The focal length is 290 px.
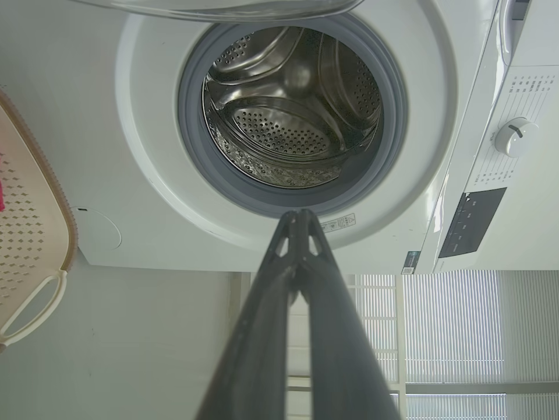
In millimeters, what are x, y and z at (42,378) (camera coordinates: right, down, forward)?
(-462, 330, 585)

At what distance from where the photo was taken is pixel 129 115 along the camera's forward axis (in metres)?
0.446

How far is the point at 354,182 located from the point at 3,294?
0.537m

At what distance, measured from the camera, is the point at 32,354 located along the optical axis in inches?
22.23

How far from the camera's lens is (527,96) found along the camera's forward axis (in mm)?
354

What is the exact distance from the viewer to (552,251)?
1.795 feet

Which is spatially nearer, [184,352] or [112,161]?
[112,161]

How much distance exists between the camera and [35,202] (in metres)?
0.446

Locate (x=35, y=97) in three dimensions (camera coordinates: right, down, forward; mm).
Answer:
(-363, -168, 438)

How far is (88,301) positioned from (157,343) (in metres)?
0.374

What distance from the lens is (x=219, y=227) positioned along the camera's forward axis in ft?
1.846

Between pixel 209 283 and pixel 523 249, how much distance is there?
1.245 m

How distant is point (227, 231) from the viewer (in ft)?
1.857

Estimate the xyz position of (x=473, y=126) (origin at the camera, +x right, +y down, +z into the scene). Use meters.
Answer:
(0.278, -0.120, 0.383)

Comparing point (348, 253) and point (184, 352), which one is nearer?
point (348, 253)

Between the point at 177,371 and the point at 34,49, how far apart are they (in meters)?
1.117

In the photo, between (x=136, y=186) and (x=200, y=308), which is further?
(x=200, y=308)

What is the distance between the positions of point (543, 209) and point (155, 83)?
0.696 m

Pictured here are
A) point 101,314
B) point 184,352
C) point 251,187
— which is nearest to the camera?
point 251,187

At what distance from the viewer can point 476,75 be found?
343 millimetres

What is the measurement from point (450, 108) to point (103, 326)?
887mm

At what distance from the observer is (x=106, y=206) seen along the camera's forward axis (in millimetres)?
549

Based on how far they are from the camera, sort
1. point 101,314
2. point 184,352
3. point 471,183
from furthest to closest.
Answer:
point 184,352
point 101,314
point 471,183
